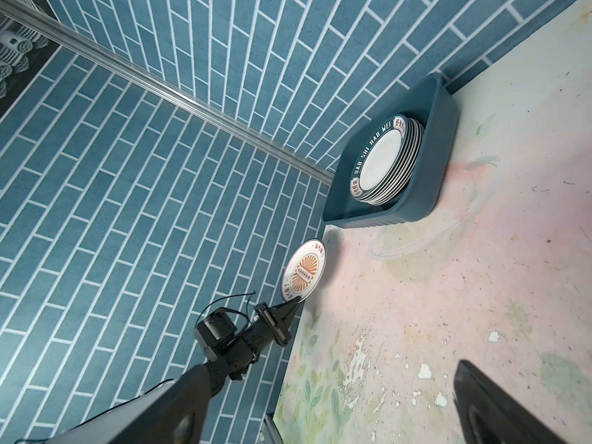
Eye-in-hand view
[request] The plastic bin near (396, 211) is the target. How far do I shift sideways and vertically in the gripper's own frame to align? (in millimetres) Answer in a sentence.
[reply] The in-plane displacement from the gripper axis to the plastic bin near (396, 211) amounts to 114 millimetres to the right and 63 millimetres down.
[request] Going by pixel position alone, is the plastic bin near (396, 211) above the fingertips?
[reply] Yes.
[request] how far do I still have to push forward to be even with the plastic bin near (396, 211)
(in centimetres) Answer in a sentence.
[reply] Along the tool axis, the plastic bin near (396, 211) sits beyond the tool tip by 30.3 centimetres.
